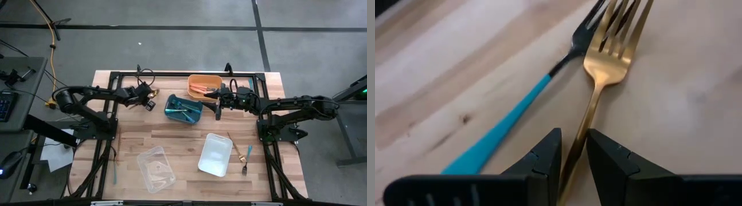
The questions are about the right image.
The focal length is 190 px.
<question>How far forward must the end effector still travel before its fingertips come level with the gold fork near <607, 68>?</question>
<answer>0.006 m</answer>
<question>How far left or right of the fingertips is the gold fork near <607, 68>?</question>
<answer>0.016 m right</answer>
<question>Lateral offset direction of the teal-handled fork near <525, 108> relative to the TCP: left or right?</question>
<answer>left</answer>
